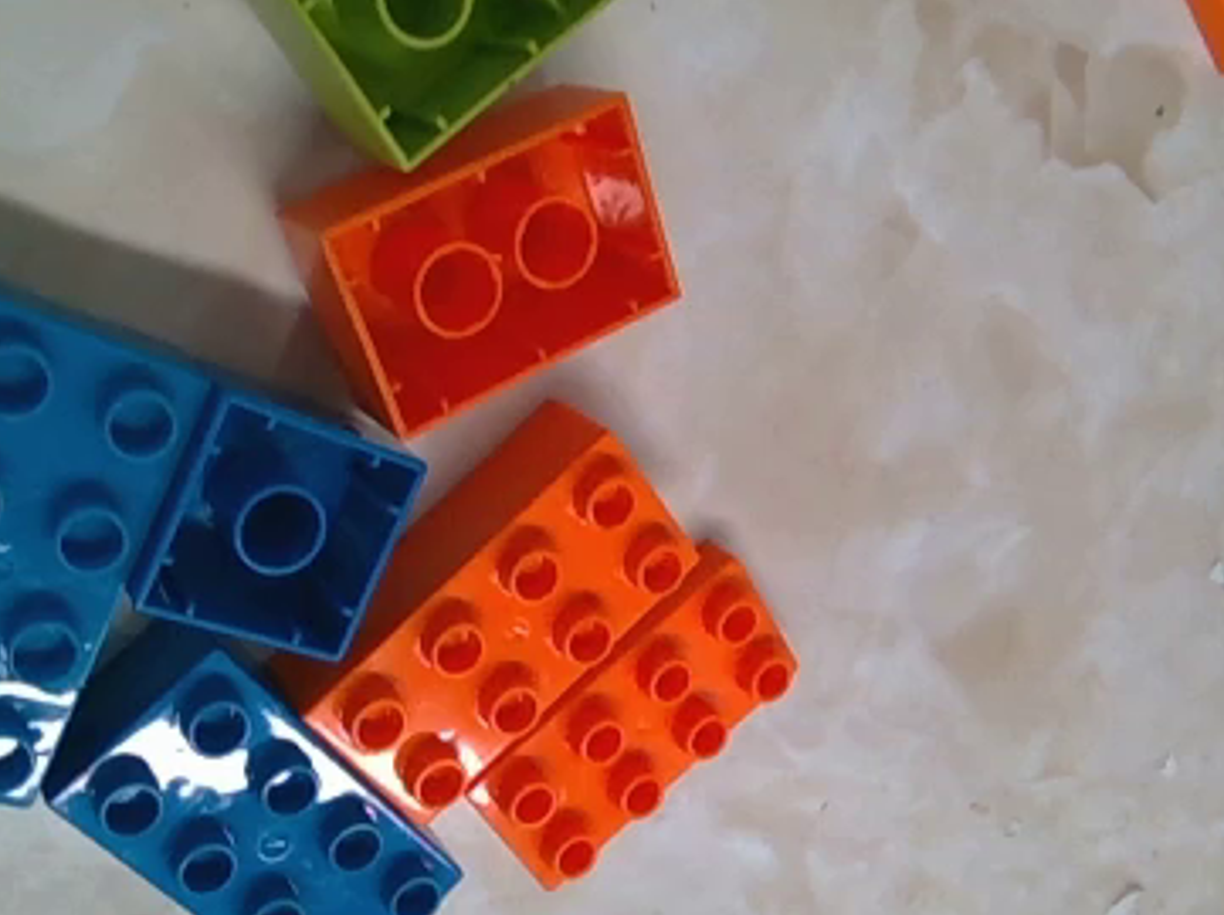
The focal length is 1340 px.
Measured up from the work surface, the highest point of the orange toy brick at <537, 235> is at 2.4 cm.
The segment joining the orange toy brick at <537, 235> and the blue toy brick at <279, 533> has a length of 5.5 cm.
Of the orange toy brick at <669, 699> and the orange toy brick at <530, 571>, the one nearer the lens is the orange toy brick at <530, 571>.
